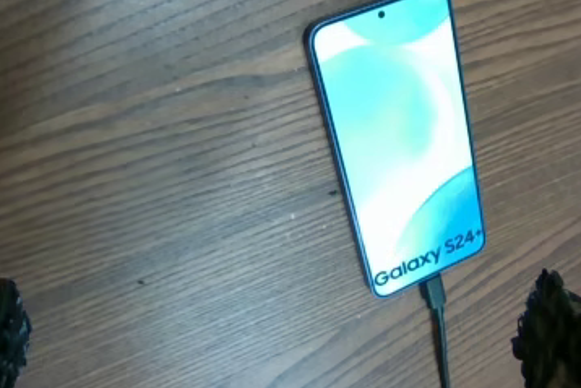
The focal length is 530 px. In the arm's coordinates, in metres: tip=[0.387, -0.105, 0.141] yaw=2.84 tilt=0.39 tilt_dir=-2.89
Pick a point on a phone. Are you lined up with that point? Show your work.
Phone: at (382, 47)
Where the gripper would land: (168, 118)
Gap right in the picture ≈ 0.099 m
Gap up in the picture ≈ 0.030 m
Picture right, in the arm's axes = (cos(yaw), sin(yaw)) = (cos(2.84), sin(2.84)) = (-0.955, 0.297)
Picture up, in the arm's axes = (-sin(yaw), cos(yaw)) = (-0.297, -0.955)
Move = gap right × picture right + gap up × picture up = 0.099 × (-0.955, 0.297) + 0.030 × (-0.297, -0.955) = (-0.103, 0.001) m
New position = tip + move = (0.387, -0.105) + (-0.103, 0.001) = (0.284, -0.104) m
Distance to move = √((-0.103)² + 0.001²) = 0.103 m
Lined up (within 0.02 m)? 0.103 ≥ 0.02, so no
